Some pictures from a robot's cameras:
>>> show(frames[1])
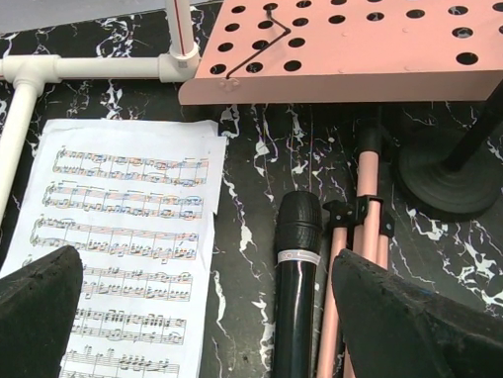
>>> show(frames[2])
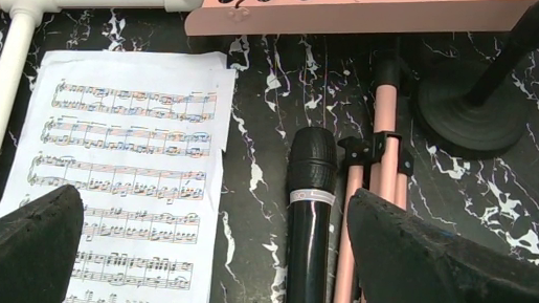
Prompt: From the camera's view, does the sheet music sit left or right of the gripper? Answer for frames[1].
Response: Left

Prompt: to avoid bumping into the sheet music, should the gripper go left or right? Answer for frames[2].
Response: Right

